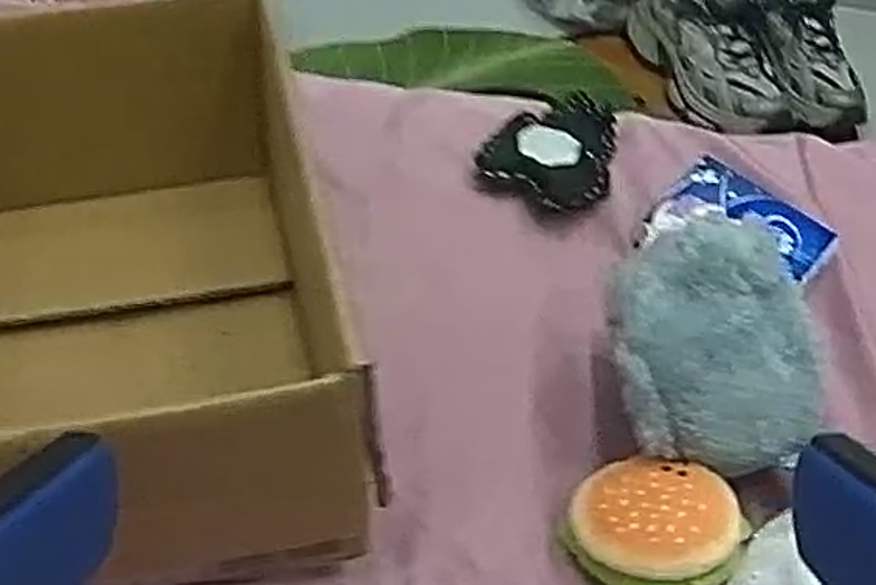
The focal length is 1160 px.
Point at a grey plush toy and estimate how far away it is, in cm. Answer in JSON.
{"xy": [709, 325], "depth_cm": 37.0}
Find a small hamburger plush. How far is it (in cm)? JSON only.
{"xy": [658, 534], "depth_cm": 35.9}
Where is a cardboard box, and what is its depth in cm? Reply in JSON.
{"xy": [81, 211], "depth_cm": 46.5}
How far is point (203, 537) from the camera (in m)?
0.317
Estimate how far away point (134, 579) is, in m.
0.327
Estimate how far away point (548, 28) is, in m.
1.411
